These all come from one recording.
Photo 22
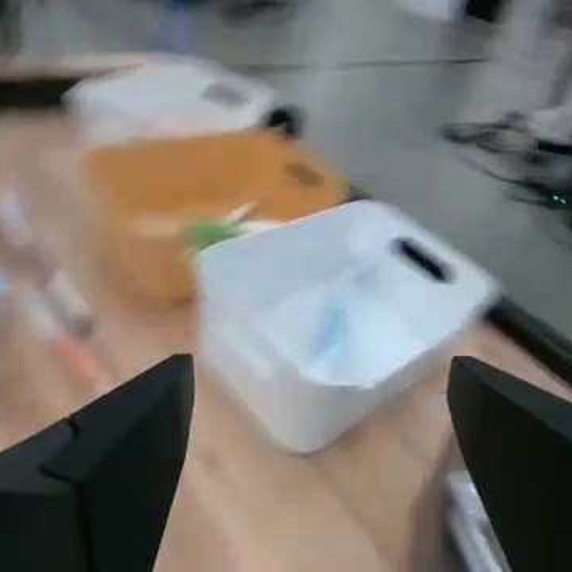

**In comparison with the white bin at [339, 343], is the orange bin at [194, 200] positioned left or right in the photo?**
Left

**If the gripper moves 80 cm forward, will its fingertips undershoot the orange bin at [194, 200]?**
No

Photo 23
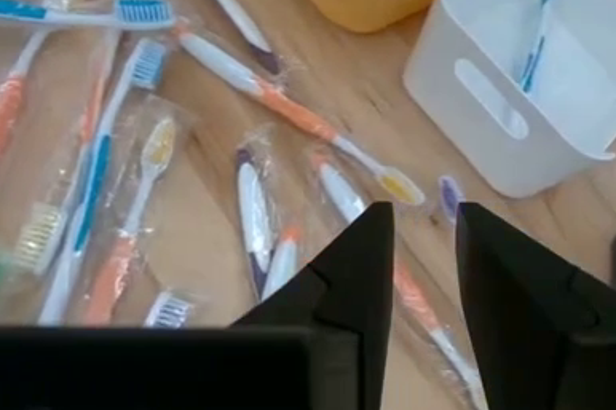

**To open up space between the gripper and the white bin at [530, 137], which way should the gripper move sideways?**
Left

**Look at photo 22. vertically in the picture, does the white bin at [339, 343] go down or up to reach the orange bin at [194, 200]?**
Up

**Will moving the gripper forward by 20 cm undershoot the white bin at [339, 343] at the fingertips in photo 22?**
Yes

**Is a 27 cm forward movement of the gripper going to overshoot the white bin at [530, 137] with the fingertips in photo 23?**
Yes

